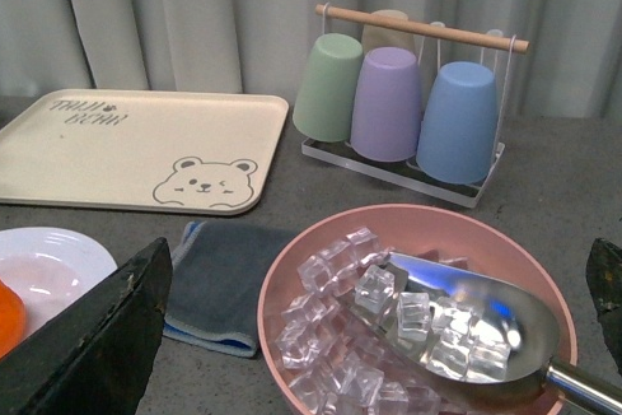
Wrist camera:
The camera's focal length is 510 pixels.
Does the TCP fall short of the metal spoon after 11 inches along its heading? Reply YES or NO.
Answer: NO
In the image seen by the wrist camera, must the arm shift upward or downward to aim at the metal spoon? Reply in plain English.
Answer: Camera frame says down.
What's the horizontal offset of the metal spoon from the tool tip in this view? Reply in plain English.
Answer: Probably 4.2 inches right.
